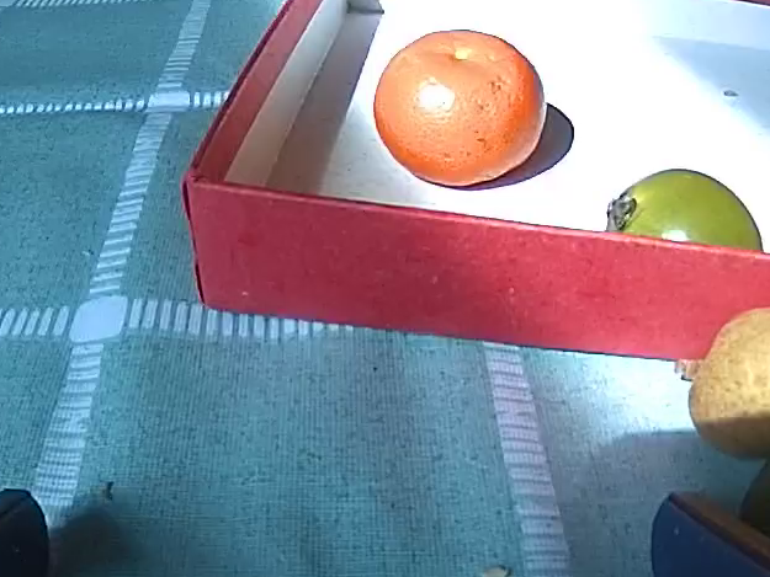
how wide the orange at 461,110 is? About 43 mm
please estimate depth for the orange at 461,110 About 219 mm
